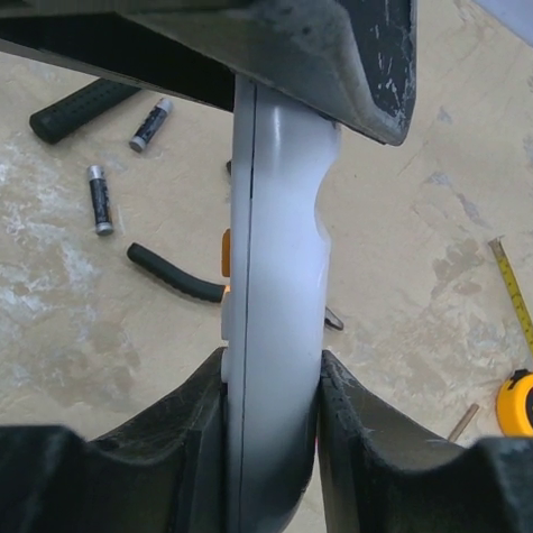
Fingertips to the white remote control @ (275, 292): how far?
Around 0.052 m, I'd say.
